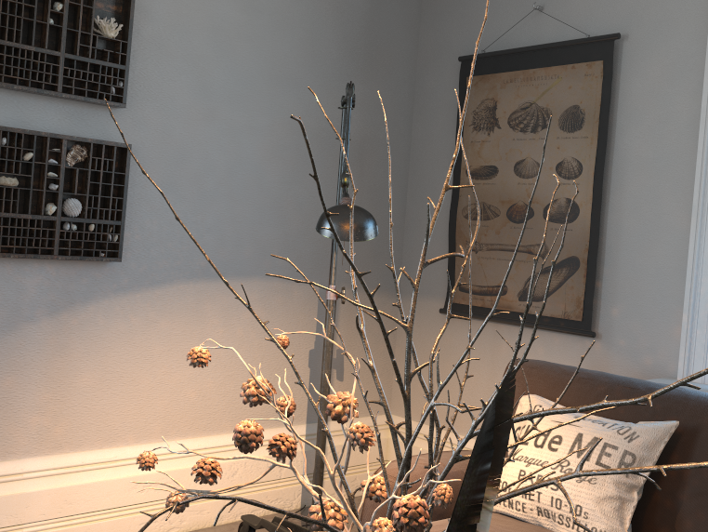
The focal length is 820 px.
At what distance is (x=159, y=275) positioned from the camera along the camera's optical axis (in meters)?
3.09

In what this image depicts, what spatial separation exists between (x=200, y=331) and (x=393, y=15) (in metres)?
1.69

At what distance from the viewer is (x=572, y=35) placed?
3.23 m

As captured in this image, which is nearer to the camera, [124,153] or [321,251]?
[124,153]

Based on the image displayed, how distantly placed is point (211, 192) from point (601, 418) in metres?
1.70

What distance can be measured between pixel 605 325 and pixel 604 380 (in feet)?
2.24

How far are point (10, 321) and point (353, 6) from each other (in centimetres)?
193

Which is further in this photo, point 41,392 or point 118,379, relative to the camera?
point 118,379

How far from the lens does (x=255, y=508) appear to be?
3406 millimetres

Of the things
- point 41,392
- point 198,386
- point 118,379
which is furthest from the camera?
point 198,386

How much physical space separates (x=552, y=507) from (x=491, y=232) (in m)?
1.48

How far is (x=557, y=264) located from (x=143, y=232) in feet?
5.17

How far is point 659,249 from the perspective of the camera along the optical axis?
9.59ft

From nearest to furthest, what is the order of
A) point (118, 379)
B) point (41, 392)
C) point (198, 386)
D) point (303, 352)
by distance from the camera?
point (41, 392) → point (118, 379) → point (198, 386) → point (303, 352)

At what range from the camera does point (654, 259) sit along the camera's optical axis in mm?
2934

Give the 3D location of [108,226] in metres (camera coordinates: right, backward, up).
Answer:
(-0.85, -2.88, 0.14)

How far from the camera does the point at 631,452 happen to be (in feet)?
7.04

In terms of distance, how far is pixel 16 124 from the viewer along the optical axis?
2713 mm

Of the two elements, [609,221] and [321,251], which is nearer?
[609,221]

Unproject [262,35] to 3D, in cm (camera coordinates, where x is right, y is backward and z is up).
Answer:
(-36, -330, 92)

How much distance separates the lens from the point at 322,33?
350 centimetres

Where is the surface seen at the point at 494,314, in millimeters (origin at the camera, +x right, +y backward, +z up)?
(144, -837, -50)

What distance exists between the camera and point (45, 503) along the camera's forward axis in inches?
111
